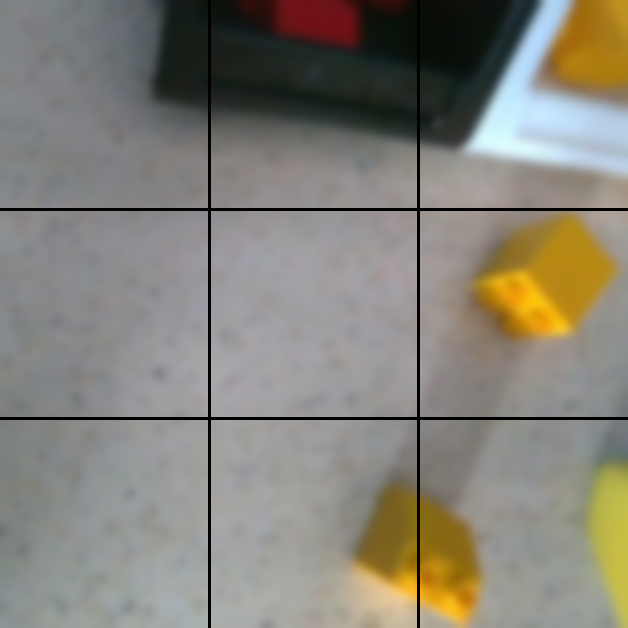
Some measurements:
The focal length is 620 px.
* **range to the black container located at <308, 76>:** 209 mm
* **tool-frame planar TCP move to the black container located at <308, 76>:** 7 mm to the right, then 36 mm up
